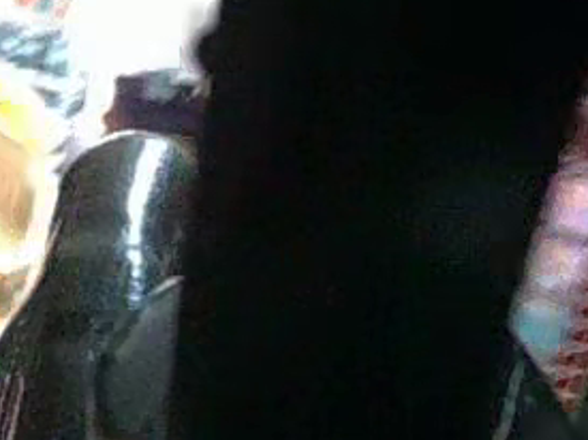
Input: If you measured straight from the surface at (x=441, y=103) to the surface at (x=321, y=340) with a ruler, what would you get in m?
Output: 0.017 meters
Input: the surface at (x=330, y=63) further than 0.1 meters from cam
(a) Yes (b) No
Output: (b)
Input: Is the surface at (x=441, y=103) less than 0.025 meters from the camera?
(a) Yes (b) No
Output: (b)
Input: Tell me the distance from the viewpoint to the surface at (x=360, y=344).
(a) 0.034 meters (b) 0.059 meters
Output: (b)
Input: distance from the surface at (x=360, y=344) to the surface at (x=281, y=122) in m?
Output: 0.016 meters
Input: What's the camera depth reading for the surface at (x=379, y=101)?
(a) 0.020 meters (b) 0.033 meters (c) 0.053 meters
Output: (c)
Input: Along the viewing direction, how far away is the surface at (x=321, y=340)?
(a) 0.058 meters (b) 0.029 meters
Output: (a)
